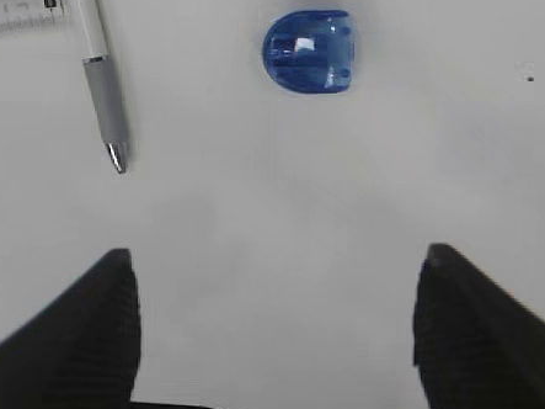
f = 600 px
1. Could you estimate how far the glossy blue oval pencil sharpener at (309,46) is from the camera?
26.0 cm
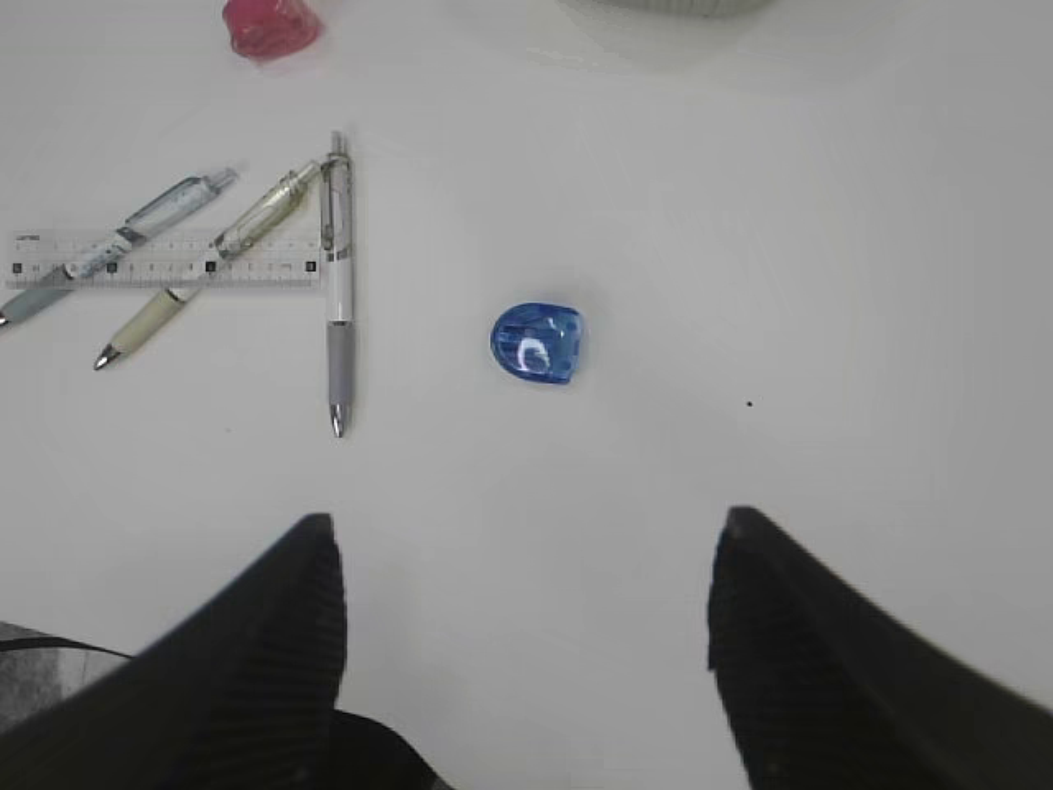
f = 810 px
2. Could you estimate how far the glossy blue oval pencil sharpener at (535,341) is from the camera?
37.1 cm
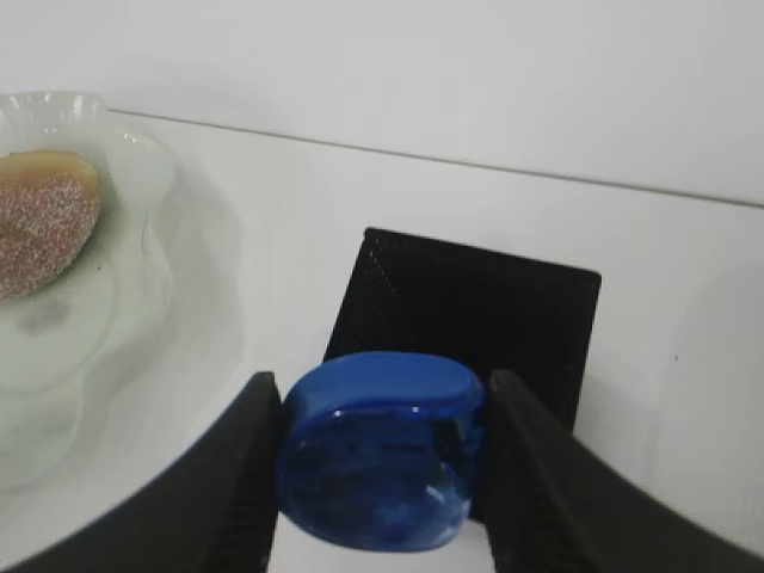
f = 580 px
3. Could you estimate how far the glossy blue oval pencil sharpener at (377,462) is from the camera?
9.8 cm
